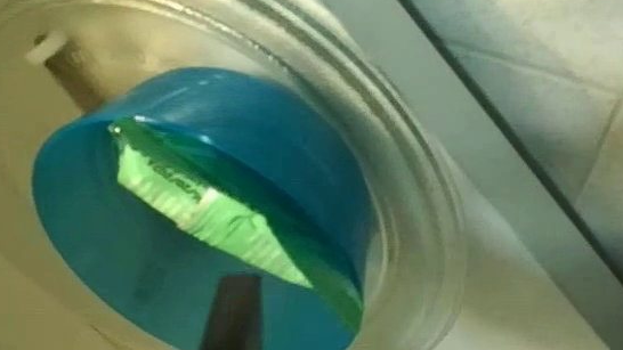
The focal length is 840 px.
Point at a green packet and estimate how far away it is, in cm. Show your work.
Position in the image: (199, 188)
Opposite edges: (114, 141), (354, 281)
Apparent size = √((354 − 114)² + (281 − 141)²) = 278 px
Physical size ≈ 8.3 cm
Distance from the camera = focal length × physical size / apparent size = 840 × 8.3 / 278 = 25.1 cm
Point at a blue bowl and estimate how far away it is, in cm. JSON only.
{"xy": [244, 123], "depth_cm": 25.2}
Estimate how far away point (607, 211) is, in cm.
34.0
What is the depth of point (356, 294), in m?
0.248
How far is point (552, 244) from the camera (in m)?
0.314
